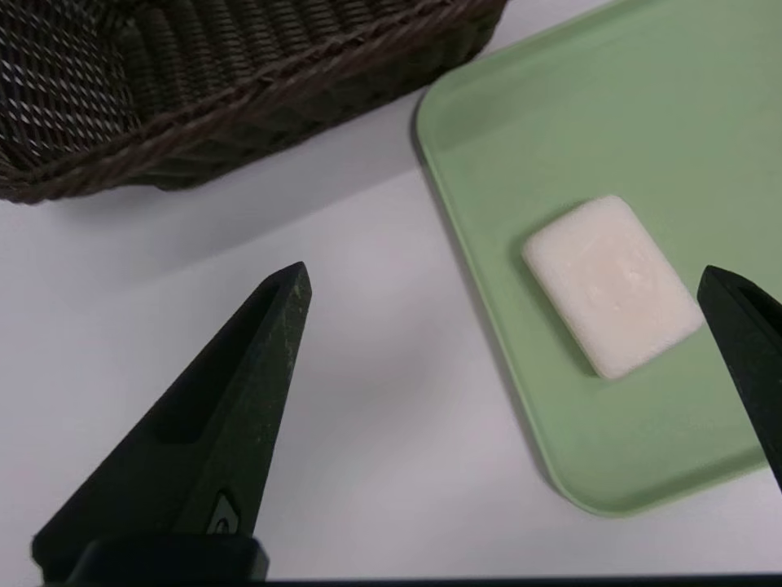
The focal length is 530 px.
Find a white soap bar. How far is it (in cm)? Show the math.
Pixel: (609, 280)
Edge pixels: (567, 214), (657, 354)
Size in the image = √((657 − 567)² + (354 − 214)²) = 166 px
True size ≈ 8.4 cm
Distance from the camera = focal length × true size ÷ size in the image = 530 × 8.4 ÷ 166 = 26.8 cm
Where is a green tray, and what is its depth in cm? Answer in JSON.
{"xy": [722, 111], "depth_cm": 30.0}
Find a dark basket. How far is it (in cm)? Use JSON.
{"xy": [117, 92], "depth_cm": 34.1}
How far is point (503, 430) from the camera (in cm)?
29.0
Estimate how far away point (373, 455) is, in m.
0.30
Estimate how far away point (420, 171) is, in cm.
32.4
